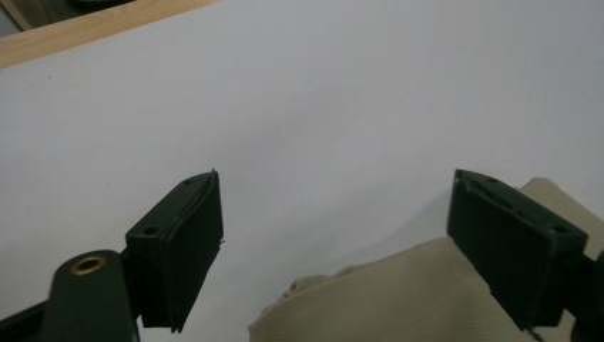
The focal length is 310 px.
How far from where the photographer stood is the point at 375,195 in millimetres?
176

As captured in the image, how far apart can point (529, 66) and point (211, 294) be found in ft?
0.93

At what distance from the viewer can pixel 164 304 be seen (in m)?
0.07

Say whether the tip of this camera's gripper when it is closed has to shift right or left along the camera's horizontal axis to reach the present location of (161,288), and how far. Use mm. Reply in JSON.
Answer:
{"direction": "left", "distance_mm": 41}

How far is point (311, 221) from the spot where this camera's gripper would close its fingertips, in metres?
0.06

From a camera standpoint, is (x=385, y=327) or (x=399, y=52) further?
(x=399, y=52)

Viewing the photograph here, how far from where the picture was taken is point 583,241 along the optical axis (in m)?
0.06

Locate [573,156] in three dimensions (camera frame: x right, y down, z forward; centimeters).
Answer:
(17.2, -0.9, 19.3)

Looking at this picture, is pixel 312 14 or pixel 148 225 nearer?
pixel 148 225

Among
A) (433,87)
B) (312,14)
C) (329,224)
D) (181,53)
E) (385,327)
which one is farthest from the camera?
(312,14)

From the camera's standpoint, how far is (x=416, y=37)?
0.871 ft

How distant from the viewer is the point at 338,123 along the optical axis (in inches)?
8.20

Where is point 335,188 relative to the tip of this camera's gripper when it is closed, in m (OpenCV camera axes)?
(0.009, 0.004, 0.066)

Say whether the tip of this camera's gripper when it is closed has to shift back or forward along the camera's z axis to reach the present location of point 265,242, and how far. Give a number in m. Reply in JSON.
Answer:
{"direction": "forward", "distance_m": 0.048}

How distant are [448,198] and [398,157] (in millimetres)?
37

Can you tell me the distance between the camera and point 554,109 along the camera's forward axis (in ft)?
0.71

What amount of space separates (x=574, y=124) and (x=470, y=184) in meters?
0.19

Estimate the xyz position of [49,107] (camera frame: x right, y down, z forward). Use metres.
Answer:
(-0.179, -0.045, 0.217)

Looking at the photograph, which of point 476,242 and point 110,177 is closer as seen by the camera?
point 476,242

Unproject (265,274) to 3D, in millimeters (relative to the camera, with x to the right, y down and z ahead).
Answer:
(-17, 51, 151)

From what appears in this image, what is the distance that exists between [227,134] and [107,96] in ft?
0.33

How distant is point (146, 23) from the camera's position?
0.32 metres

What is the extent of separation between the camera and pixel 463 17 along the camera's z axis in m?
0.28

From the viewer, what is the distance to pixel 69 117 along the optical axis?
8.34 inches

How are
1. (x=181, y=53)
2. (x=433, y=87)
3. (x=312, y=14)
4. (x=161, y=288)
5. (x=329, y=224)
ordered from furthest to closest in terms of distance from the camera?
(x=312, y=14)
(x=181, y=53)
(x=433, y=87)
(x=329, y=224)
(x=161, y=288)

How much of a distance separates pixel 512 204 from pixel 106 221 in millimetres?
184

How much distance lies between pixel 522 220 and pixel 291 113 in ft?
0.53
